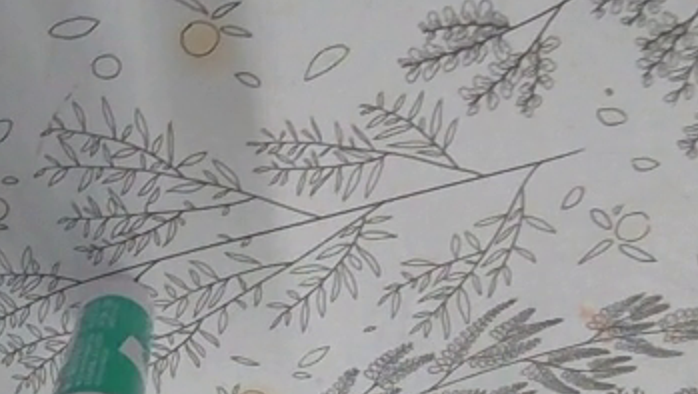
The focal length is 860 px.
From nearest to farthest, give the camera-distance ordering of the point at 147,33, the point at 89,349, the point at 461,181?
1. the point at 89,349
2. the point at 147,33
3. the point at 461,181

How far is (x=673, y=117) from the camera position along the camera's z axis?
22.3cm

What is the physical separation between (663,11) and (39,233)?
15.4 centimetres

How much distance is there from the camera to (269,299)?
220 millimetres

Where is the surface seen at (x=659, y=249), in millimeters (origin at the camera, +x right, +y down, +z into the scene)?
(76, 14, 233)

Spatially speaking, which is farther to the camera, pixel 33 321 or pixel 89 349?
pixel 33 321

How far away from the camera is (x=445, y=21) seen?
0.21m

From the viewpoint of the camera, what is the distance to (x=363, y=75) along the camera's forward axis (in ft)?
0.68

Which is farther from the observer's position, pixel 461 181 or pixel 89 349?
pixel 461 181

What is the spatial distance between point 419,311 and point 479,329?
0.056ft

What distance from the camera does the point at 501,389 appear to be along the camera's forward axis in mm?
238

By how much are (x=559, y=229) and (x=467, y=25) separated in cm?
5.6

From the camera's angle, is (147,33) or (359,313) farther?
(359,313)

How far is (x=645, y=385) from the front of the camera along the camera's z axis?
245 millimetres

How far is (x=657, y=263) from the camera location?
234mm

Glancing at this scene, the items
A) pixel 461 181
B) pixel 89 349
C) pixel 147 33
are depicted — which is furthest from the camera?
pixel 461 181

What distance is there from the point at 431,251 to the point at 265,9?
72 millimetres

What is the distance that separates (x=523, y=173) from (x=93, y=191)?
0.10 m

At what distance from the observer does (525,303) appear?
0.23 metres

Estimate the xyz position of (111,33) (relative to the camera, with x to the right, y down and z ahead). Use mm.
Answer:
(-54, -37, 195)

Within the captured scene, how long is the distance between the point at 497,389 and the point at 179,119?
0.11 meters

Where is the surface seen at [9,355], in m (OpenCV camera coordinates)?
(-0.090, 0.041, 0.214)

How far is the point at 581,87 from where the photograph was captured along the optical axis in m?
0.22
